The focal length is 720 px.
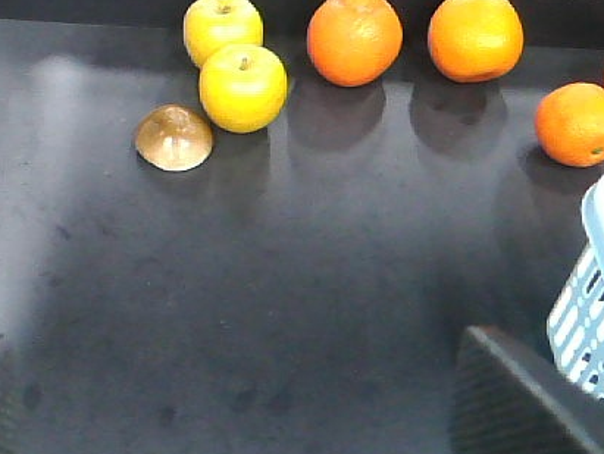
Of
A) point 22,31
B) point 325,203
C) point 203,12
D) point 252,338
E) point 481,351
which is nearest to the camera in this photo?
point 481,351

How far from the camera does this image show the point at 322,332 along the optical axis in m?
0.55

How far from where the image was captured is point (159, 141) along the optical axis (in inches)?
24.78

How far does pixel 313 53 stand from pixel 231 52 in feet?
0.33

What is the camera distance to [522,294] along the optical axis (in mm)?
596

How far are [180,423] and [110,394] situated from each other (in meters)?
0.05

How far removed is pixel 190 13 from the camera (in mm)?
691

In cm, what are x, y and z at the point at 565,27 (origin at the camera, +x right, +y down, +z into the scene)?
(27.7, -21.3, 79.7)

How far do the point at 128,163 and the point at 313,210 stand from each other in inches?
6.65

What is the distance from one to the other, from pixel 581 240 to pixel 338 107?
9.70 inches

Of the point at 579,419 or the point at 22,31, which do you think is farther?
the point at 22,31

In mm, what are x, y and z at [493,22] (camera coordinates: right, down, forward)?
(177, -191, 695)

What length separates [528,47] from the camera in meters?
0.81

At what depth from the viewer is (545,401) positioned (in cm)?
9.5

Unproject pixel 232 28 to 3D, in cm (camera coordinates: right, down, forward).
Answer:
(-6.5, -18.7, 67.8)

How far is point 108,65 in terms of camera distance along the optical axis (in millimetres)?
716

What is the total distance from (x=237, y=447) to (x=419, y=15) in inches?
19.67

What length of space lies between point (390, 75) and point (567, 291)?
1.046 feet

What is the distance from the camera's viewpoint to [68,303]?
536 millimetres

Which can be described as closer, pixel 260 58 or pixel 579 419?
pixel 579 419

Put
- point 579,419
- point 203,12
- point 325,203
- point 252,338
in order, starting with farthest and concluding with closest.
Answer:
point 203,12 → point 325,203 → point 252,338 → point 579,419

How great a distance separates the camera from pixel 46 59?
0.71m

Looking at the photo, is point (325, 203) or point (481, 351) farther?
point (325, 203)
